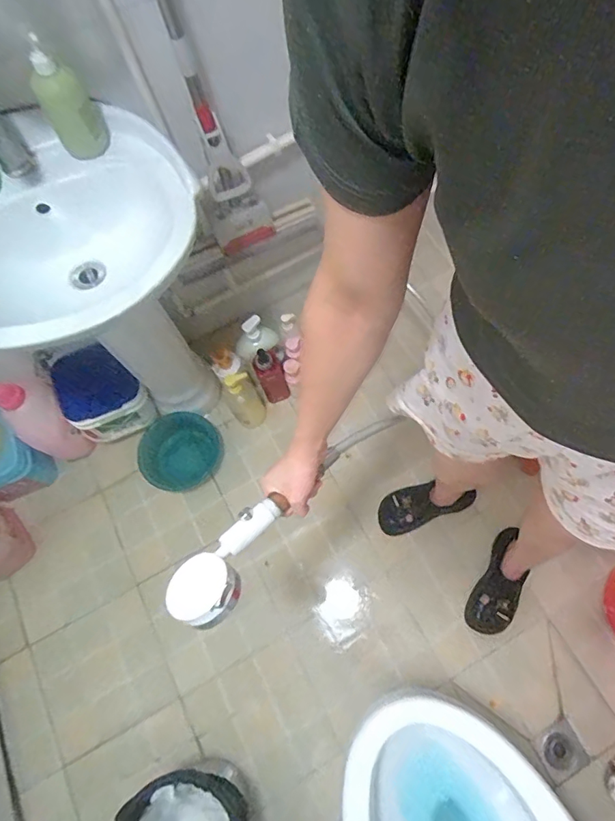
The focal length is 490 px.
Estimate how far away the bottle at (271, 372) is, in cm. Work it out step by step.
Opposite edges: (261, 348), (280, 402)
Actual size ≈ 15.9 cm
Apparent size = sqrt((280 - 261)^2 + (402 - 348)^2) = 57 px
Distance = focal length * actual size / apparent size = 490 * 15.9 / 57 = 136.7 cm
